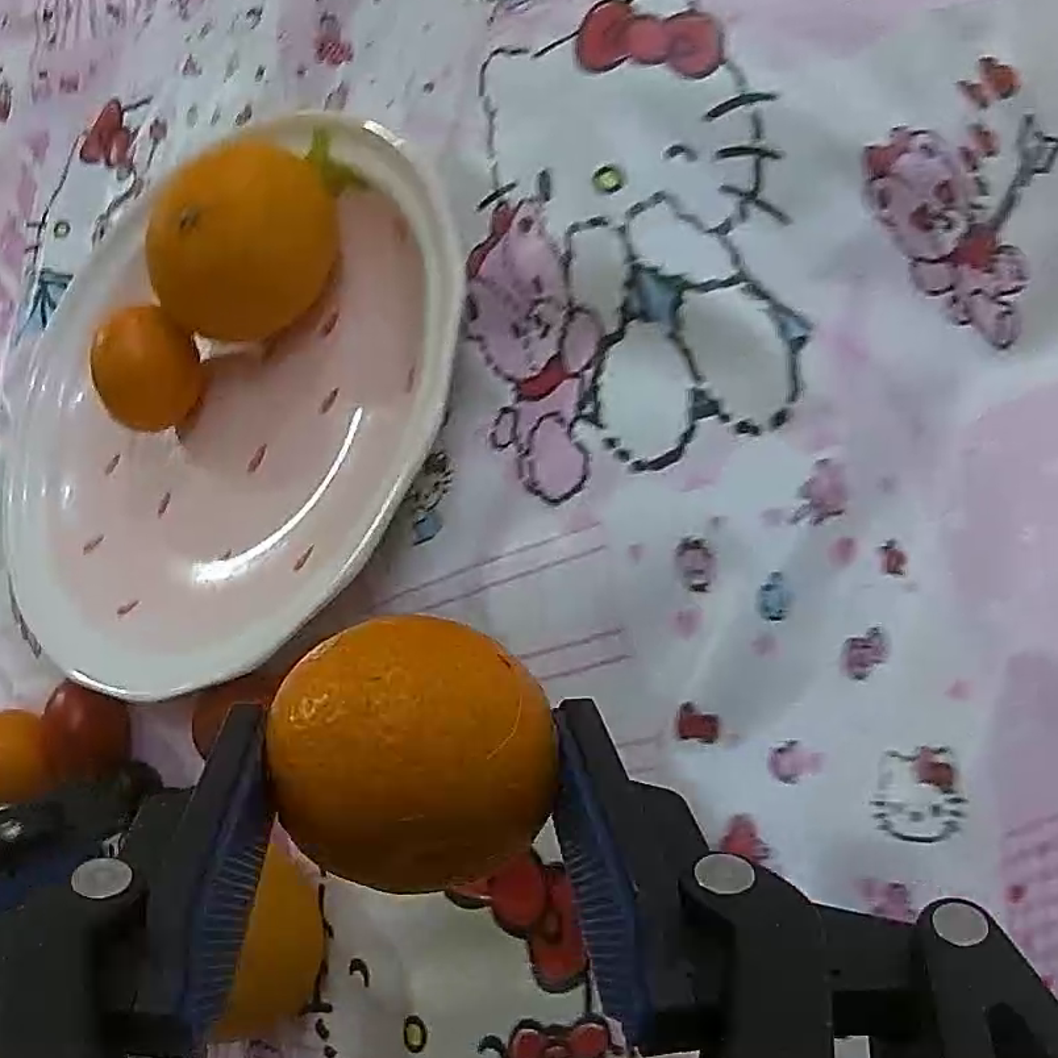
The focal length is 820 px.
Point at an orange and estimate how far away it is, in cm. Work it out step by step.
Pixel: (412, 738)
Edge pixels: (267, 754), (555, 754)
Size in the image = 555 - 267 = 288 px
Real size ≈ 3.8 cm
Depth = focal length * real size / size in the image = 820 * 3.8 / 288 = 10.8 cm
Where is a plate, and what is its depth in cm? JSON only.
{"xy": [163, 561], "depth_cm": 26.3}
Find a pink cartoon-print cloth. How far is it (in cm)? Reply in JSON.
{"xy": [945, 91], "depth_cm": 13.7}
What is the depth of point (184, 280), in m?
0.23
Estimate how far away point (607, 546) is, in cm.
16.7
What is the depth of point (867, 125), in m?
0.15
